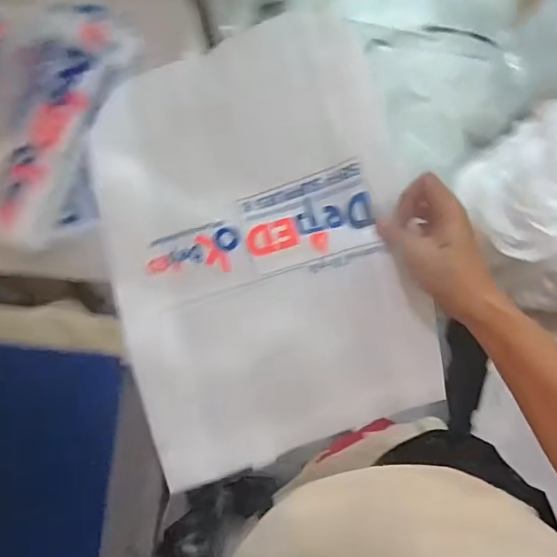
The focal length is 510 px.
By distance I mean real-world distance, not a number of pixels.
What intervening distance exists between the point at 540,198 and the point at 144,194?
1.889 ft

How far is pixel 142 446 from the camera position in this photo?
0.487 meters

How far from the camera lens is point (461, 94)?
4.486 feet

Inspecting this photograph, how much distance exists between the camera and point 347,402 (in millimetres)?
505

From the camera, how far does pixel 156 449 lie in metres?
0.483

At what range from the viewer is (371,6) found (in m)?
1.602

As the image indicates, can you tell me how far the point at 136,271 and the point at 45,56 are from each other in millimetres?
327

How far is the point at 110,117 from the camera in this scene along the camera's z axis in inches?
22.21

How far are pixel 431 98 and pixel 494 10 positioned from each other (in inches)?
14.54

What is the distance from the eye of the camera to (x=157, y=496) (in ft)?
1.583

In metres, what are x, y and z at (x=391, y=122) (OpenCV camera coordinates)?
(0.302, -0.404, 1.402)

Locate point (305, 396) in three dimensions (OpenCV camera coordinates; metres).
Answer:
(0.028, 0.121, 0.507)

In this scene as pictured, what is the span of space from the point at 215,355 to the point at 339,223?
0.178 metres

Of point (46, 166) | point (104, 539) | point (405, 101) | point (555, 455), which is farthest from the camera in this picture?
point (405, 101)

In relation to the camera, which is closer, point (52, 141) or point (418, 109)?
point (52, 141)

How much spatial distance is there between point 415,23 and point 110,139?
4.330 ft

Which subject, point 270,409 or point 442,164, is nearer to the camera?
point 270,409

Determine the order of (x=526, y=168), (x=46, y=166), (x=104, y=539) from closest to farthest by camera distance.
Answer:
(x=104, y=539), (x=46, y=166), (x=526, y=168)

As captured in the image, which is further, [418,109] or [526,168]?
[418,109]

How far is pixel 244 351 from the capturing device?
0.504m

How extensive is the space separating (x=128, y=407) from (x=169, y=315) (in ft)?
0.321

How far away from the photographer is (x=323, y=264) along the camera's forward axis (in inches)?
19.27

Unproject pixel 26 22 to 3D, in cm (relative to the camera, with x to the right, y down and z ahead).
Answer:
(-30.6, -30.7, 69.5)
